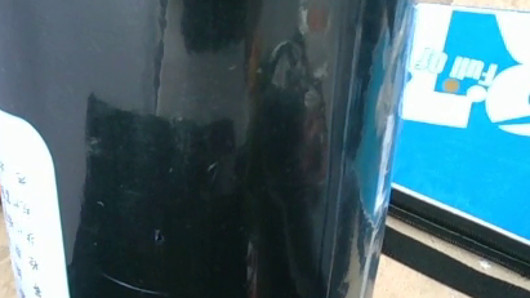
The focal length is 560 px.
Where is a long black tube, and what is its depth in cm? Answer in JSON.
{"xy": [191, 27], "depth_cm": 6.1}
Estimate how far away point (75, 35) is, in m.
0.063
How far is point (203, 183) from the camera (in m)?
0.068
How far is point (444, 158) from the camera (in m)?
0.384
